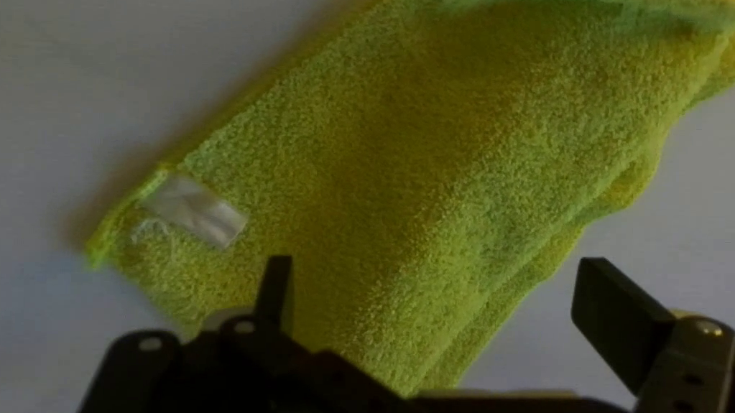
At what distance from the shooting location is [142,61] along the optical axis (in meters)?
0.191

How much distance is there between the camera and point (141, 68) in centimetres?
19.2

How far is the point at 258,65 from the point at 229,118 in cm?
2.3

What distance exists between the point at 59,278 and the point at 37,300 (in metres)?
0.014

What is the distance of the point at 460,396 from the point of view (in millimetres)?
99

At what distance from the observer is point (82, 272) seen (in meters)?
0.210

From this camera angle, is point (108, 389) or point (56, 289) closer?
point (108, 389)

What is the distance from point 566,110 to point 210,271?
15.9 cm

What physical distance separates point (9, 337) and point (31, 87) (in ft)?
0.345

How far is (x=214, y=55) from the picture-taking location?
0.642 ft

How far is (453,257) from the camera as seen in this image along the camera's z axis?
0.224 m

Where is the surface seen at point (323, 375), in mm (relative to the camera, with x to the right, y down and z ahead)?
(-8, 29, 92)

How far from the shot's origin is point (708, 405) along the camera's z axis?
8.9cm

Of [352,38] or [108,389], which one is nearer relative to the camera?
[108,389]

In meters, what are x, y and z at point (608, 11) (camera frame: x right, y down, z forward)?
(0.093, -0.076, 0.209)

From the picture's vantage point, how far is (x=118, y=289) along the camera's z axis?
0.216 meters

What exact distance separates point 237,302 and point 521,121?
140mm

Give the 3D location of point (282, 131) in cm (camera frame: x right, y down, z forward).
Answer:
(-3.4, -3.0, 20.6)

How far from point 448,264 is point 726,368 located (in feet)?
0.421

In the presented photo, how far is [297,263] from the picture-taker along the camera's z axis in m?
0.221
